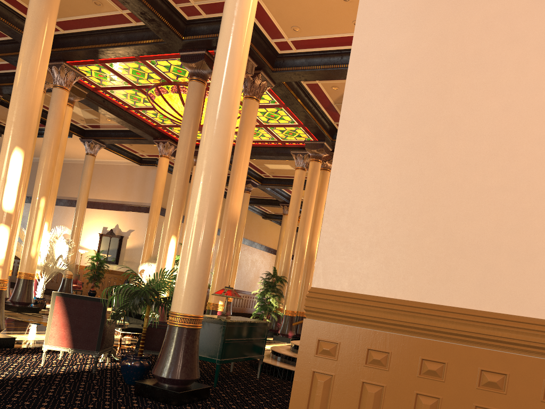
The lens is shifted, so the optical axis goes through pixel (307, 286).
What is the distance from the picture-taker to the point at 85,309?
18.2ft

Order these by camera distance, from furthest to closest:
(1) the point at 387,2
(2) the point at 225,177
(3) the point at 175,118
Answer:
(3) the point at 175,118
(2) the point at 225,177
(1) the point at 387,2

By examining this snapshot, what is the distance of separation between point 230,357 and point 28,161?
12.8ft

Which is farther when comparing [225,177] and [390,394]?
[225,177]

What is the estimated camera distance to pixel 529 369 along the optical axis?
2.42m

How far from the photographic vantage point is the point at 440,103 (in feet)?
8.96

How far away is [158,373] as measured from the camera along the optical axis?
15.9 feet

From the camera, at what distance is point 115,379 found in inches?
215

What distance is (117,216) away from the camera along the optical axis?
2088cm

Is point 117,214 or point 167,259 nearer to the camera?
point 167,259

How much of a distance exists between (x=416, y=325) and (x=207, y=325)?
3.87 m

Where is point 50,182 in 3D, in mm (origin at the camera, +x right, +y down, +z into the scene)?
(-6172, -2480, 10978)

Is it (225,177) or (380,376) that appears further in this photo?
(225,177)

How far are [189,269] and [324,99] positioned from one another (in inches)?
313

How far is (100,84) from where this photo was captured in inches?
491

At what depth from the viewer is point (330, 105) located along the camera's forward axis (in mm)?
11627

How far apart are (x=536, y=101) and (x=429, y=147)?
60cm

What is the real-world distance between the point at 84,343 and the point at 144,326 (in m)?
0.81

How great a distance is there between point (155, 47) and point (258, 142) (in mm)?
5860

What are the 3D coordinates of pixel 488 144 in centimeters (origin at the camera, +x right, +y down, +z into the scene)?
(100, -81, 261)

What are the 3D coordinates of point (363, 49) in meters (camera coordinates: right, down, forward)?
(0.33, -1.51, 2.94)

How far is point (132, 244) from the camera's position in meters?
20.4

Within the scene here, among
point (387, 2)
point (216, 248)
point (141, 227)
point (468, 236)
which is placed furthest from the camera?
point (216, 248)
